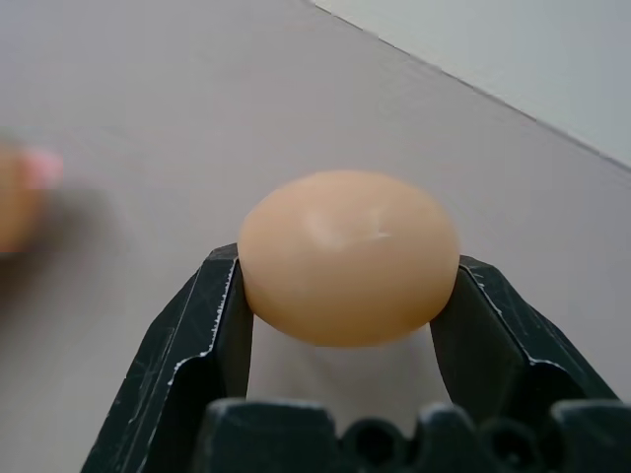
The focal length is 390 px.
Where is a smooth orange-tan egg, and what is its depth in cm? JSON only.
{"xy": [349, 253], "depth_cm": 7.1}
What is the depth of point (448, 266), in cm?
7.6
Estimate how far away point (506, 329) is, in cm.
6.4
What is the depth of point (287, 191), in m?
0.083
